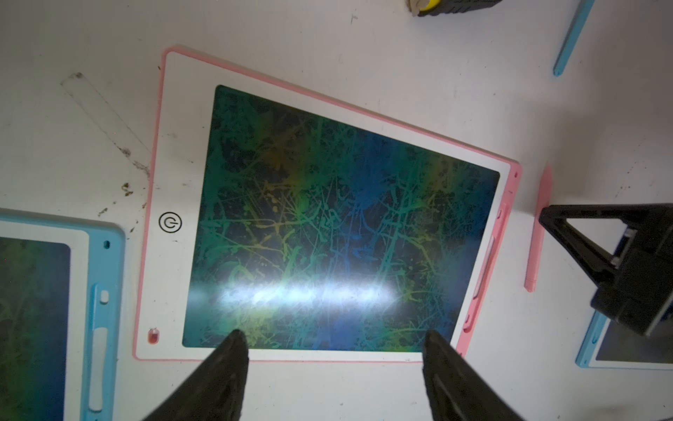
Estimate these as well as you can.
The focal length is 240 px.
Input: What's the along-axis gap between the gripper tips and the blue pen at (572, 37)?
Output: Approximately 18.6 cm.
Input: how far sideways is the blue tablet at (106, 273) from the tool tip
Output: Best guess: 14.3 cm to the left.
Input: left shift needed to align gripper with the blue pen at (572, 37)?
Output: no
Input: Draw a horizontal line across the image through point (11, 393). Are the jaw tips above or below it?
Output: The jaw tips appear above point (11, 393) in the image.
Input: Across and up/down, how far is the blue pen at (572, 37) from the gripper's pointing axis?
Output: Move the gripper 20.9 cm to the right and 12.1 cm up.
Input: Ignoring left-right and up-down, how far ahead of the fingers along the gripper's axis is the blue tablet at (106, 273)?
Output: The blue tablet at (106, 273): 5.2 cm.
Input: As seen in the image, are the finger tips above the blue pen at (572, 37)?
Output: No.
